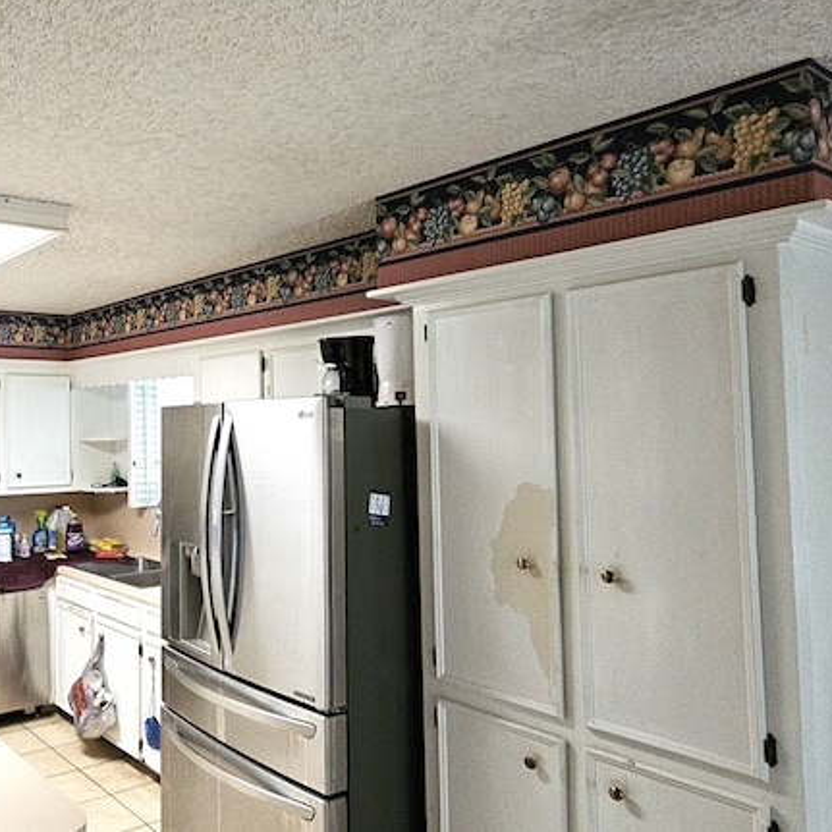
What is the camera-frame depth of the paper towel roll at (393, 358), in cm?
275.6
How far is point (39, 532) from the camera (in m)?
5.25
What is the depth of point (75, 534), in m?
5.24
